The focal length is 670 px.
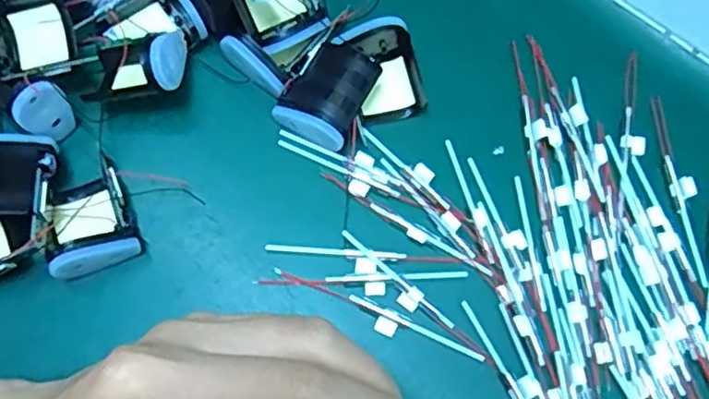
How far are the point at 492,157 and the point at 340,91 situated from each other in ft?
0.247

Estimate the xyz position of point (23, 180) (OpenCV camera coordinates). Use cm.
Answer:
(-13.7, -0.8, 27.5)

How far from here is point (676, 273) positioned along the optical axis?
0.924 ft

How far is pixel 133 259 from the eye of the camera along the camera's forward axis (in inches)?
11.30

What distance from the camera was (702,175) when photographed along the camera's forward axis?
0.301 m

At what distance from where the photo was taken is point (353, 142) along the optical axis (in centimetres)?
29.1

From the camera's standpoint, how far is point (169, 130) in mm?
308

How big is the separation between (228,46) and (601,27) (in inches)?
7.11

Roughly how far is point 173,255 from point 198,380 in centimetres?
13.3

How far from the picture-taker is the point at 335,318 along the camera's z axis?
0.280 meters

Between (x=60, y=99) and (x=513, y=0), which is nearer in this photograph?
(x=60, y=99)

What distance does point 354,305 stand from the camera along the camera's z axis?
28.0 cm

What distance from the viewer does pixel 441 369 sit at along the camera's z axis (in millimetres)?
273

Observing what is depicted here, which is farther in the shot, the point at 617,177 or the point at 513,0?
the point at 513,0

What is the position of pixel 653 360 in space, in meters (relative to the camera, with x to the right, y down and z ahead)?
(0.120, 0.065, 0.268)

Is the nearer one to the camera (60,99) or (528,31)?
(60,99)

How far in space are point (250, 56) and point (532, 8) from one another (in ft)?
0.461

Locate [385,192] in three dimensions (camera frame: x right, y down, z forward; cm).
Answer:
(1.4, -0.3, 29.5)

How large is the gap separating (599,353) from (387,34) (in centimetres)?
16.7

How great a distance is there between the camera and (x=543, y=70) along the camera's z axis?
12.45 inches

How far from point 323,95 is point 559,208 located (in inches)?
4.56
